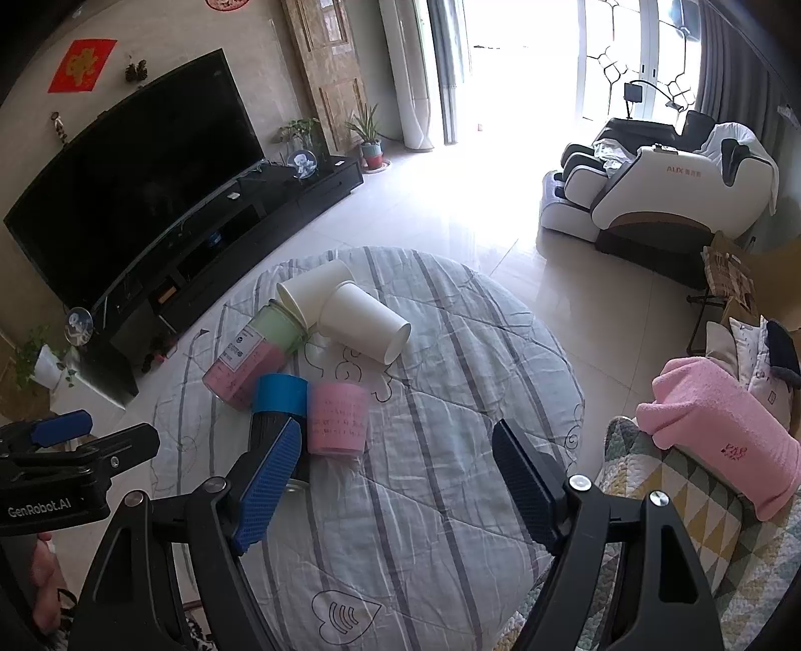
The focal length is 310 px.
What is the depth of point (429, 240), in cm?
158.0
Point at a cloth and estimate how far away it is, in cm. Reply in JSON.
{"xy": [413, 537], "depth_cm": 24.9}
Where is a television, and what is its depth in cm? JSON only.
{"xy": [173, 143], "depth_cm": 105.0}
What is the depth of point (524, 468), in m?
0.09
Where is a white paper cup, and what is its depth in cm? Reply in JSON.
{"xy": [360, 322], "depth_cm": 32.8}
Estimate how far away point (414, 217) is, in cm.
171.6
